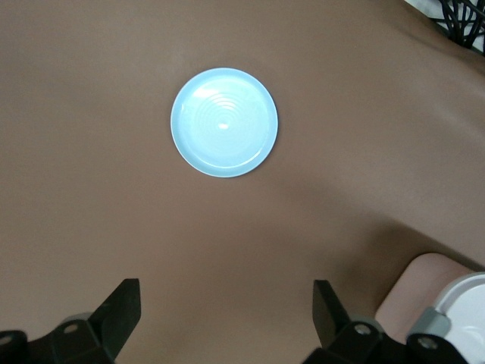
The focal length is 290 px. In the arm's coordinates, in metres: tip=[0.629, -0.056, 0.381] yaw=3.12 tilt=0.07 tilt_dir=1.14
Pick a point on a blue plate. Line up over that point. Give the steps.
Blue plate: pixel (225, 122)
Where the gripper would land: (245, 187)
Error right in the picture ≈ -0.033 m
Error up in the picture ≈ 0.117 m
Picture right, in the arm's axes = (cos(yaw), sin(yaw)) = (cos(3.12), sin(3.12)) = (-1.000, 0.022)
Picture up, in the arm's axes = (-sin(yaw), cos(yaw)) = (-0.022, -1.000)
Move = error right × picture right + error up × picture up = -0.033 × (-1.000, 0.022) + 0.117 × (-0.022, -1.000) = (0.030, -0.118) m
New position = tip + move = (0.629, -0.056) + (0.030, -0.118) = (0.659, -0.174) m
Length of the move = √(0.030² + (-0.118)²) = 0.122 m
Already lined up (within 0.02 m)? 0.122 ≥ 0.02, so no
